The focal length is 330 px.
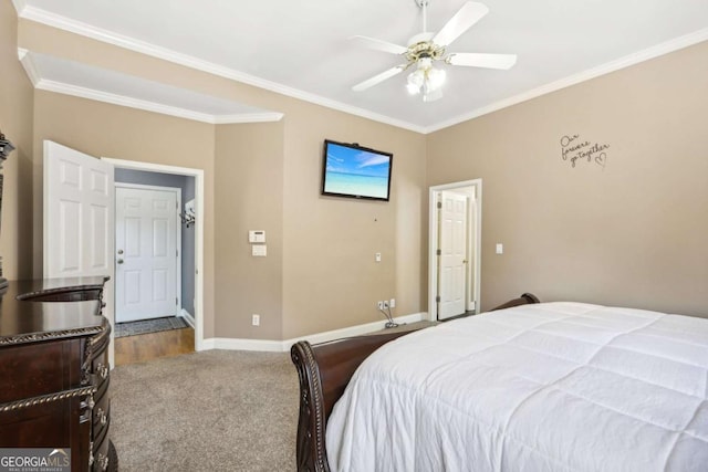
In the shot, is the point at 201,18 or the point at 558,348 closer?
the point at 558,348

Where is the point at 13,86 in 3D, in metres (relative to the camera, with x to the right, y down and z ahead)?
(-2.37, -1.04, 2.28)

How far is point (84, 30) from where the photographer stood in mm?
2523

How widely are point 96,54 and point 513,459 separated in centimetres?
364

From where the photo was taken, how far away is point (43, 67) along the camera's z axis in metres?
2.60

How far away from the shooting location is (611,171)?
3012 mm

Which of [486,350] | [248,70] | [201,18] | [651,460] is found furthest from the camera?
[248,70]

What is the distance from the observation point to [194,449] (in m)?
1.95

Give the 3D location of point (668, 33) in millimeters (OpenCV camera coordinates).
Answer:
(2468, -1588, 2564)

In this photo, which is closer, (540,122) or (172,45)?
(172,45)

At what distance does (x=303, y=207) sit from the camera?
12.3 feet

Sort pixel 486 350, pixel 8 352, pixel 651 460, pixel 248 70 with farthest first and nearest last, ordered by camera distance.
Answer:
pixel 248 70 > pixel 486 350 > pixel 8 352 > pixel 651 460

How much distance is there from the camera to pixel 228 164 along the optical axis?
3.69 meters

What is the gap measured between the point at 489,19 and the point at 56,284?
3.34 meters

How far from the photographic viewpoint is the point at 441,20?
7.82 feet

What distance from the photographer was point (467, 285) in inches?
211

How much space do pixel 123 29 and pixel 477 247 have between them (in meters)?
4.07

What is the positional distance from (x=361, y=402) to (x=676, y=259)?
2982 millimetres

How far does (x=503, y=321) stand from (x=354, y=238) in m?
2.53

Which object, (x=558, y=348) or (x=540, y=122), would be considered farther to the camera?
(x=540, y=122)

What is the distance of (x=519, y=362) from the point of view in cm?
124

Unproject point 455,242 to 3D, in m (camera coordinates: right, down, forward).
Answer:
(1.55, 0.10, 5.00)

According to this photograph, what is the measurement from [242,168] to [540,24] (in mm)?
3021
